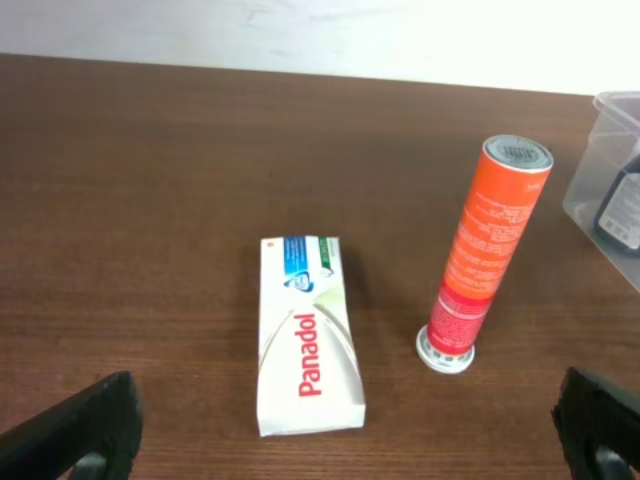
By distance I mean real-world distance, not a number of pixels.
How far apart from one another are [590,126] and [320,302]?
44.4 centimetres

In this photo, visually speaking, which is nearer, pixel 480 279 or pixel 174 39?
pixel 480 279

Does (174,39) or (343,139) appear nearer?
(343,139)

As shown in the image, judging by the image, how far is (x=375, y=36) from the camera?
0.532 m

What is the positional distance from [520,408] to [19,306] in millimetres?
301

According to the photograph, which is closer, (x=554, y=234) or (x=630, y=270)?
(x=630, y=270)

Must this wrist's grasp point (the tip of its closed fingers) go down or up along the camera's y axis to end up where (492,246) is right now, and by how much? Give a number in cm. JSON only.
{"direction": "up", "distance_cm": 3.1}

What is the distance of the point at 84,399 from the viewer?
0.263ft

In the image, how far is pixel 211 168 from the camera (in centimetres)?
39.5

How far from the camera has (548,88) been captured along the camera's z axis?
56.2cm

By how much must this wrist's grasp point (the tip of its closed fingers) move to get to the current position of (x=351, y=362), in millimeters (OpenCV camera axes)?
(10, 27, 122)

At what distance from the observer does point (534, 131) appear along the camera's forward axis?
477 millimetres

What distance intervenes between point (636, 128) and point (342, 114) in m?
0.292

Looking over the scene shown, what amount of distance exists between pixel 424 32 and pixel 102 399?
552mm

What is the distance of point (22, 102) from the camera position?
18.65 inches

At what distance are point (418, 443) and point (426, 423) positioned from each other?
0.012 m

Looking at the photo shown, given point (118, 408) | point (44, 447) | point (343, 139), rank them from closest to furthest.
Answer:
point (44, 447)
point (118, 408)
point (343, 139)

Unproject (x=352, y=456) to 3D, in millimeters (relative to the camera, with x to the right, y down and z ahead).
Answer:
(16, 106, 210)

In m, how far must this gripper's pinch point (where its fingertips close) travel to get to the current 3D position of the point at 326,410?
0.118

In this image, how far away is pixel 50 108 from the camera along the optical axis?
0.464 meters

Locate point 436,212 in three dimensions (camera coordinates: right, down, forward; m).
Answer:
(0.099, -0.023, 0.358)

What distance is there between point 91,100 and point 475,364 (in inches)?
18.31

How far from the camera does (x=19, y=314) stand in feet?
0.888

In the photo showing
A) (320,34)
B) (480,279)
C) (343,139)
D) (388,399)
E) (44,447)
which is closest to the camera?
(44,447)

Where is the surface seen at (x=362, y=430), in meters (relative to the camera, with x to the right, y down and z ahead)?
(0.022, 0.098, 0.220)

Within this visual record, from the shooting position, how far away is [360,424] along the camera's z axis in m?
0.213

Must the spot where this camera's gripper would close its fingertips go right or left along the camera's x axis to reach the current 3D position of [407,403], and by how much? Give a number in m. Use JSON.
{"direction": "right", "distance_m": 0.041}
